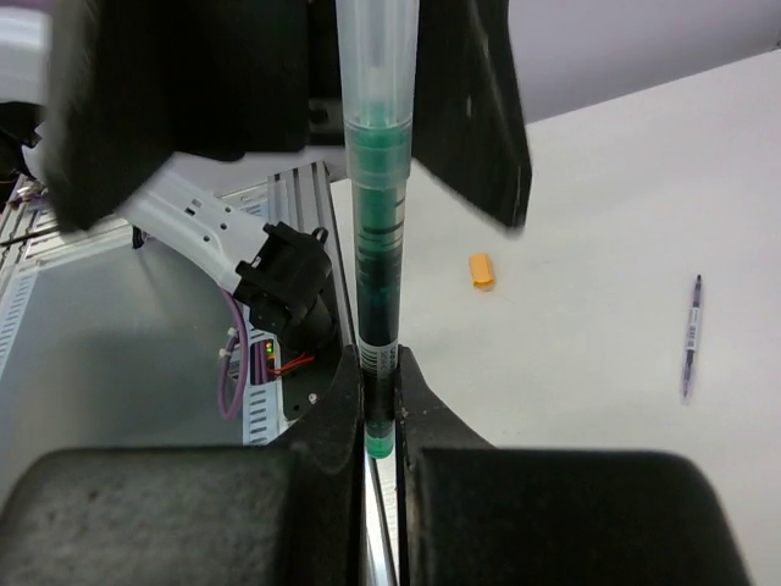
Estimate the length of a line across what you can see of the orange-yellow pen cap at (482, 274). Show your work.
Actual span ≈ 4.3 cm
Opposite edges: (478, 253), (485, 289)
Apparent span = √((485 − 478)² + (289 − 253)²) = 37 px
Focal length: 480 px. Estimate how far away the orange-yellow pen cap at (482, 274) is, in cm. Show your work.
Depth = focal length × actual span / apparent span = 480 × 4.3 / 37 = 55.8 cm
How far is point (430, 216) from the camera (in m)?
0.618
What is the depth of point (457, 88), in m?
0.107
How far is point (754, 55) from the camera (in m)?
0.676
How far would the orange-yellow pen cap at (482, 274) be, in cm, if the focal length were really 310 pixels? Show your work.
Depth = focal length × actual span / apparent span = 310 × 4.3 / 37 = 36.0 cm
